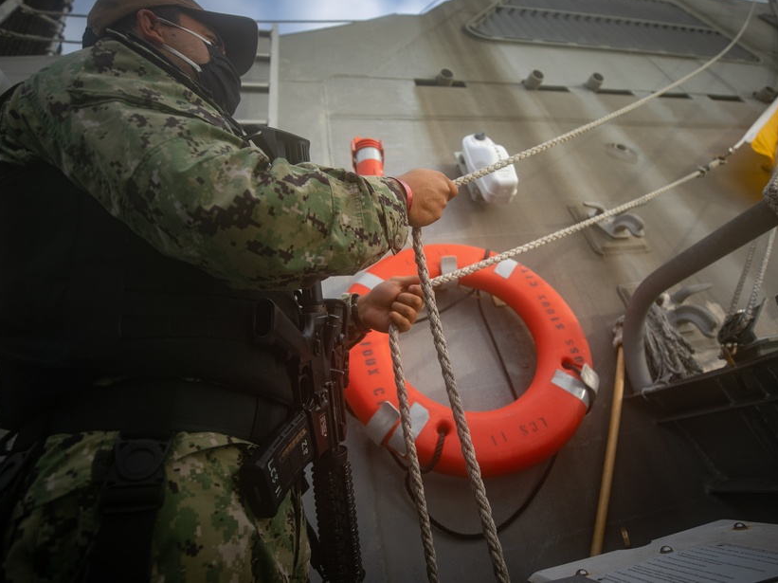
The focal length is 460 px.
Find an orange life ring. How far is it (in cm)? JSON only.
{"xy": [493, 427], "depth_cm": 121.3}
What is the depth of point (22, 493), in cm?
59.4
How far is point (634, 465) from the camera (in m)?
1.353
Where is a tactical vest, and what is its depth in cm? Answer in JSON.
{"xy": [100, 299], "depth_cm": 65.7}
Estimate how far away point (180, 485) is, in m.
0.623
